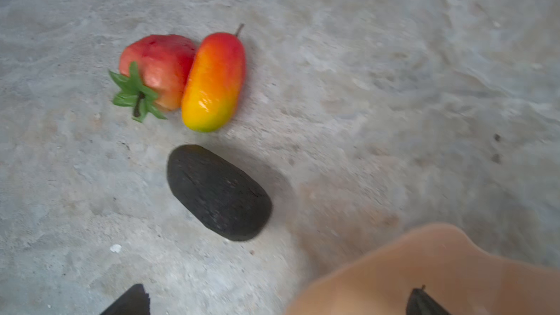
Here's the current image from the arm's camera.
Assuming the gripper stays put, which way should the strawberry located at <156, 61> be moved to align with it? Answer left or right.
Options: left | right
right
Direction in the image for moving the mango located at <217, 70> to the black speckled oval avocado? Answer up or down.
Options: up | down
down
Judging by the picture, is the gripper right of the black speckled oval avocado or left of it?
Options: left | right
right
